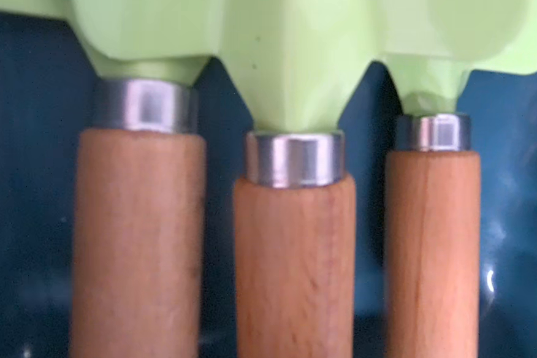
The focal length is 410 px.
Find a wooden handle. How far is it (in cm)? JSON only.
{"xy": [141, 171], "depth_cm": 6.5}
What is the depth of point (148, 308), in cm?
6.5
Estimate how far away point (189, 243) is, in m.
0.070
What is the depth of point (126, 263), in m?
0.064
